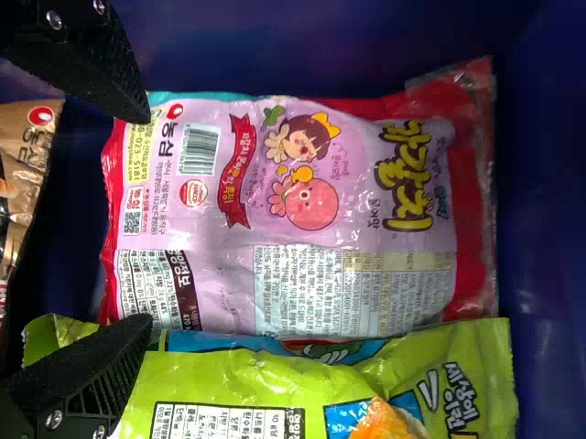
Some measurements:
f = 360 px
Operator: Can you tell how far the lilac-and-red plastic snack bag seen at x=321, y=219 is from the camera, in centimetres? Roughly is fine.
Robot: 18
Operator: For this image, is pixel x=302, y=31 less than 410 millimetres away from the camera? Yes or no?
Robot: Yes.
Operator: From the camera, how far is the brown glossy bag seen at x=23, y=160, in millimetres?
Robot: 227
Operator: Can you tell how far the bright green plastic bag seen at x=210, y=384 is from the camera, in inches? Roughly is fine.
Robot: 6
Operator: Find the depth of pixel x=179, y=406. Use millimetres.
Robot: 156
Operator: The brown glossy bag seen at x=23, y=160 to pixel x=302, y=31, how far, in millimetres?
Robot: 191
